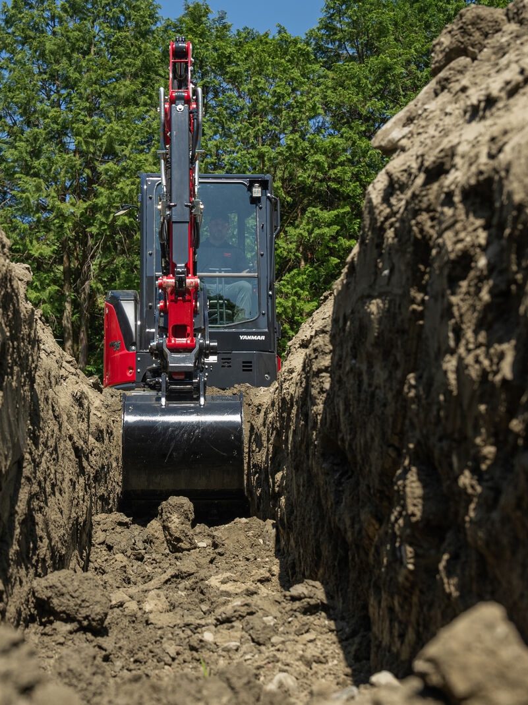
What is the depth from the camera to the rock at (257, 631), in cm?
529.3
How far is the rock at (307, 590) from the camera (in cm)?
551.2
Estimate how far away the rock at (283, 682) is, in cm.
435.2
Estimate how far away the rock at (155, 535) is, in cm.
864.1
